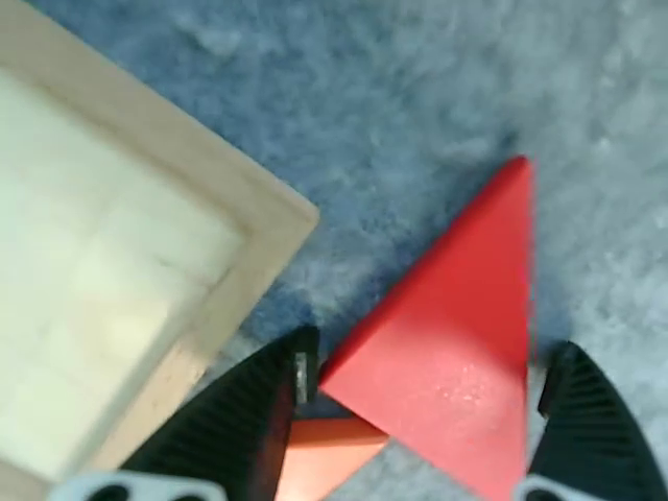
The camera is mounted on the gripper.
<question>Straight-line distance, the red triangle located at column 450, row 344 to the spot at column 379, row 227?</question>
<answer>Approximately 3.1 cm</answer>
<question>Estimate the true distance between the spot at column 567, row 85 and the spot at column 190, row 84.</question>
<answer>Approximately 7.5 cm</answer>
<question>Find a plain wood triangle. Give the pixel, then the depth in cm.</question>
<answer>I can't tell, because I don't see any plain wood triangle.</answer>
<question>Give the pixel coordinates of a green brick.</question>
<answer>The camera can't see the green brick from here.</answer>
<question>Estimate the camera's range to the spot at column 108, row 448.</question>
<answer>Approximately 11.8 cm</answer>
